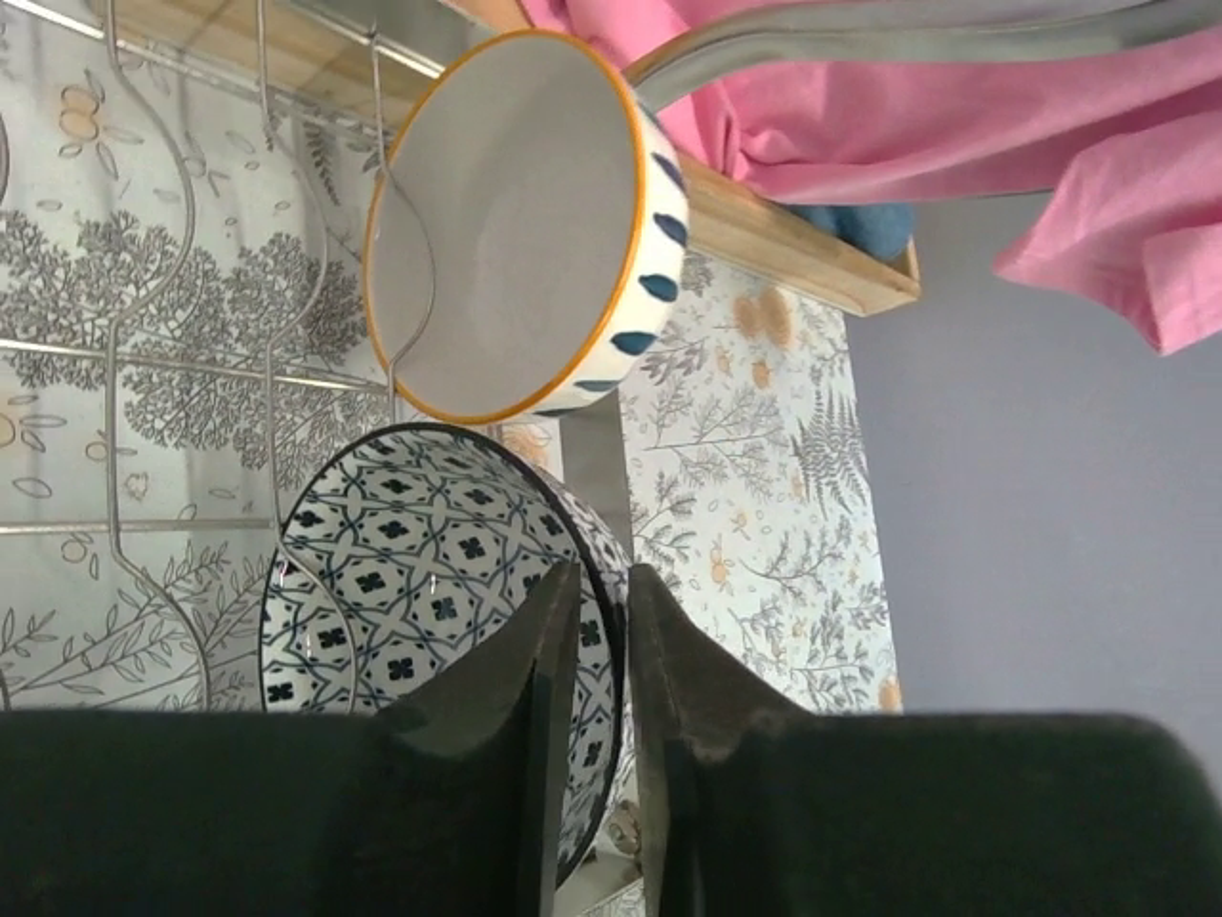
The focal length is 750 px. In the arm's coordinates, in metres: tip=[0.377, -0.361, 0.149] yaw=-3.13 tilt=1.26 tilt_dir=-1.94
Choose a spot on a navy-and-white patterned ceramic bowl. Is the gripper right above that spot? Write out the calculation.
Navy-and-white patterned ceramic bowl: at (430, 530)
Where the gripper would land: (597, 560)
Offset right in the image ≈ 0.006 m (as if seen from straight overhead; perspective puts the point's pixel left of the landing spot)
Offset up in the image ≈ 0.012 m
Image right, in the arm's axes = (cos(yaw), sin(yaw)) = (cos(-3.13), sin(-3.13)) = (-1.000, -0.012)
Image up, in the arm's axes = (-sin(yaw), cos(yaw)) = (0.012, -1.000)
Move = offset right * image right + offset up * image up = 0.006 * (-1.000, -0.012) + 0.012 * (0.012, -1.000) = (-0.006, -0.012) m
New position = tip + move = (0.377, -0.361) + (-0.006, -0.012) = (0.371, -0.373) m
Length of the move = sqrt((-0.006)^2 + (-0.012)^2) = 0.013 m
Lined up (within 0.02 m)? 0.013 < 0.02, so yes
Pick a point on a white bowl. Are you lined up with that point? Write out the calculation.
White bowl: at (541, 180)
Where the gripper would land: (597, 560)
Offset right in the image ≈ 0.022 m (as if seen from straight overhead; perspective puts the point's pixel left of the landing spot)
Offset up in the image ≈ 0.115 m
Image right, in the arm's axes = (cos(yaw), sin(yaw)) = (cos(-3.13), sin(-3.13)) = (-1.000, -0.012)
Image up, in the arm's axes = (-sin(yaw), cos(yaw)) = (0.012, -1.000)
Move = offset right * image right + offset up * image up = 0.022 * (-1.000, -0.012) + 0.115 * (0.012, -1.000) = (-0.021, -0.115) m
New position = tip + move = (0.377, -0.361) + (-0.021, -0.115) = (0.356, -0.476) m
Length of the move = sqrt((-0.021)^2 + (-0.115)^2) = 0.117 m
Lined up (within 0.02 m)? 0.117 >= 0.02, so no
